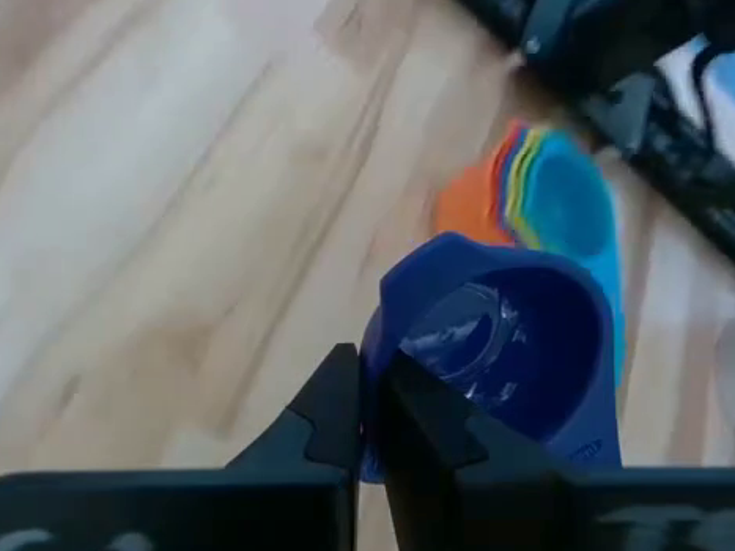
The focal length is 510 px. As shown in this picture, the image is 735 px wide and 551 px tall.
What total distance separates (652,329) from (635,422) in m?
0.077

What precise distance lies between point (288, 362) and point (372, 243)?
0.082 metres

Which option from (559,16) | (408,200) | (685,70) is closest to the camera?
(408,200)

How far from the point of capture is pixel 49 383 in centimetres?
18.1

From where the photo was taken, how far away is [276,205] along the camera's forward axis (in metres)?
0.252

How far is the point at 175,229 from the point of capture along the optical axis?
0.221 m

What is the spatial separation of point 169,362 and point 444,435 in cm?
16.8

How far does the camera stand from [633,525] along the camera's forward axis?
38 mm

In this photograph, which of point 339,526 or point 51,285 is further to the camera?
point 51,285

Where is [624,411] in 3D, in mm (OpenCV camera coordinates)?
(173, 93, 362)

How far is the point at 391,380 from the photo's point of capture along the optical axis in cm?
8.7

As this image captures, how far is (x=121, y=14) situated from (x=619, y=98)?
1.130 feet

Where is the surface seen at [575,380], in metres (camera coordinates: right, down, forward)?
(0.047, 0.024, 0.121)

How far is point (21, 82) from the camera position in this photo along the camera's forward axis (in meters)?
0.198

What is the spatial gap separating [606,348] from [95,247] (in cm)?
18.7

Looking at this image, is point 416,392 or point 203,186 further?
point 203,186

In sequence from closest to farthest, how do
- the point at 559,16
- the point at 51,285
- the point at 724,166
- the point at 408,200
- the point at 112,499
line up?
the point at 112,499 → the point at 51,285 → the point at 408,200 → the point at 559,16 → the point at 724,166

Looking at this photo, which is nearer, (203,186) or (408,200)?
(203,186)

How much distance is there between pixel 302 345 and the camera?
0.243m

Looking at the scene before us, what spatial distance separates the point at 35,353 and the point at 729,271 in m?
0.545

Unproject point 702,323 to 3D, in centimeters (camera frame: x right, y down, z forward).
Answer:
(27.4, 4.0, 44.4)

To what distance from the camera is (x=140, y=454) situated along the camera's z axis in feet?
0.632

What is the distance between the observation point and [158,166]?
22.3 centimetres
